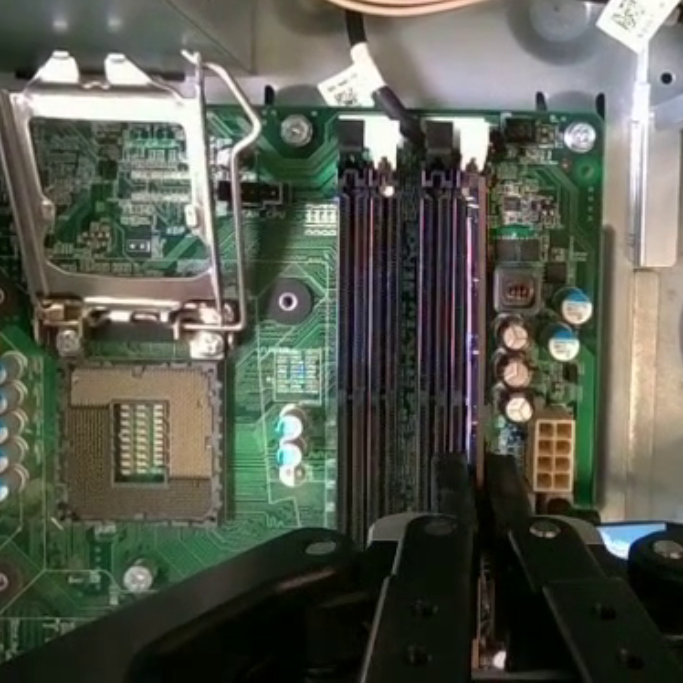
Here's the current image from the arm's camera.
If a detector's box slid from the open CPU socket at pixel x=132, y=437 onto the ram at pixel x=475, y=353 by mistake, did it slide left or right? Answer in JSON.
Answer: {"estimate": "right"}
In a mirrored copy of this image, which would be further left, the open CPU socket at pixel x=132, y=437 or the ram at pixel x=475, y=353? Answer in JSON.
Answer: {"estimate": "the ram"}
